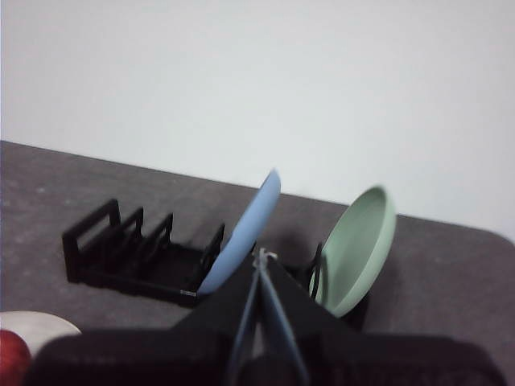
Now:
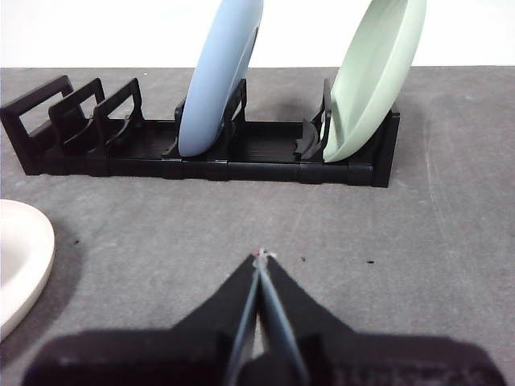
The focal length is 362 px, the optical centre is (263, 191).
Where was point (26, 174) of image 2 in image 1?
[68, 280]
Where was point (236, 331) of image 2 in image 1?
on the gripper
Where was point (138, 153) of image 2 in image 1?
[161, 276]
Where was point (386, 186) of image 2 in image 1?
hidden
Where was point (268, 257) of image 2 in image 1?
on the gripper
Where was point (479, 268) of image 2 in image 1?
out of view
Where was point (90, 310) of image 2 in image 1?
out of view
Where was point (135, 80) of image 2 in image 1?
[171, 215]
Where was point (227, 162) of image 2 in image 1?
hidden
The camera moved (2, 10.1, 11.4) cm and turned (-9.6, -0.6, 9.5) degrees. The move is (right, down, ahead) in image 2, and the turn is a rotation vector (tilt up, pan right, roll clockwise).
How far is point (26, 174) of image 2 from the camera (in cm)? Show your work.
Same point in image 1: (68, 280)
Lens distortion: small
With the camera's turn undone = (68, 280) rotated by (9.6, 0.6, -9.5) degrees = (91, 247)
Parallax in y = 247 − 174 = 73 px
Pixels from centre = 247 − 191 = 56 px
Depth = (focal length × move down − pixels from centre × move ahead) ÷ parallax = (362 × 10.1 − 56 × 11.4) ÷ 73 = (3656.2 − 638.4) ÷ 73 = 3017.8 ÷ 73 = 41.3 cm
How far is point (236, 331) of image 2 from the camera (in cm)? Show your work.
Same point in image 1: it moves with the camera, so can't triangulate
Estimated depth ≈ 8.0 cm
